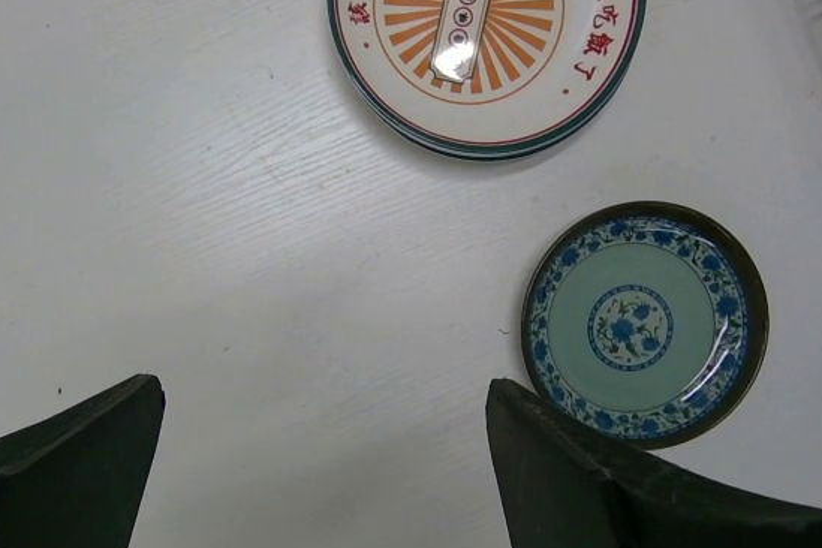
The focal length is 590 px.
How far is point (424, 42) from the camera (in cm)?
34.0
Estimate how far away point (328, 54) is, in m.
0.36
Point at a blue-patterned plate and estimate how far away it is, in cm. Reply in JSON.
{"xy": [647, 312], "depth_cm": 36.3}
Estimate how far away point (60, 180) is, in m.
0.36
